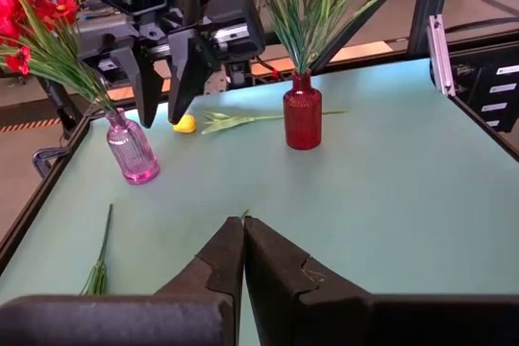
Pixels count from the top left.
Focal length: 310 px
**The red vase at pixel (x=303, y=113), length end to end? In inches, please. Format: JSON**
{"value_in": 5}

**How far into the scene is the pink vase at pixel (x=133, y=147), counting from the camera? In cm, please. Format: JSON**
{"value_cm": 50}

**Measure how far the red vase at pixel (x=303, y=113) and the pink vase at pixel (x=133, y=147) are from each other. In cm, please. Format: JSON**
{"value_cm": 27}

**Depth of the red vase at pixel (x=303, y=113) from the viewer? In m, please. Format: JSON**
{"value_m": 0.47}

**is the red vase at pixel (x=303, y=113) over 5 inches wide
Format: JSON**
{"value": false}

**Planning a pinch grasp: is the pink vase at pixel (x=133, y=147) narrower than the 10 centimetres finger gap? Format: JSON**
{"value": true}

